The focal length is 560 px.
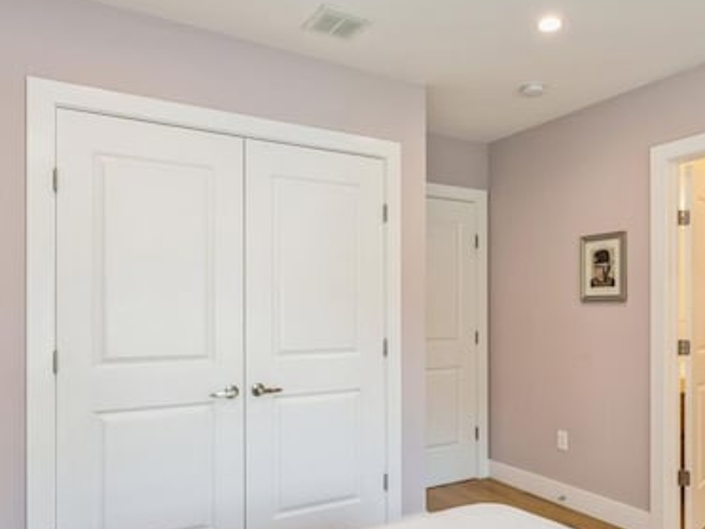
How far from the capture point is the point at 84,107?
8.08ft

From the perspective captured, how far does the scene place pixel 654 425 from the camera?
2.82 m

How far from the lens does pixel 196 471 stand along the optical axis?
2509mm

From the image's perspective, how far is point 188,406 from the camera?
253 cm

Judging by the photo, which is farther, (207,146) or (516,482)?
(516,482)

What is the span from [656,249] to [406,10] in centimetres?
178

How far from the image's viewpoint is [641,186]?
3031 mm

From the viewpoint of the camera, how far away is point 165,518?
2.44 m

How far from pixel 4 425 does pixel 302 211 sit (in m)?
1.50

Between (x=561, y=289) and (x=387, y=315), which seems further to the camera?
(x=561, y=289)

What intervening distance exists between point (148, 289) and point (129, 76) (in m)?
0.89

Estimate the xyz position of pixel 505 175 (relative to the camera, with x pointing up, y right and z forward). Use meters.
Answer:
(0.64, 1.13, 4.07)

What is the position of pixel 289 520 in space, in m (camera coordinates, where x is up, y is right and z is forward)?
(-1.24, -0.30, 2.67)

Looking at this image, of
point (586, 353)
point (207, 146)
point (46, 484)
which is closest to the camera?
point (46, 484)

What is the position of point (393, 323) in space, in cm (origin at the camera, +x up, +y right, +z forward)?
(-32, 23, 299)

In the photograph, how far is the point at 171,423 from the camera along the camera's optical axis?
2.49m

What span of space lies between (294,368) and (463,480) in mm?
1957

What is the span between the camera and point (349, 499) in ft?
9.20

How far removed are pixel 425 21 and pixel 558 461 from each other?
2715mm

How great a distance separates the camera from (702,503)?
112 inches

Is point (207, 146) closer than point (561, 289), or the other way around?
point (207, 146)

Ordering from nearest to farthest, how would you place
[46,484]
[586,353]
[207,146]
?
[46,484], [207,146], [586,353]

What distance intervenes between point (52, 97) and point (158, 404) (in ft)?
4.22
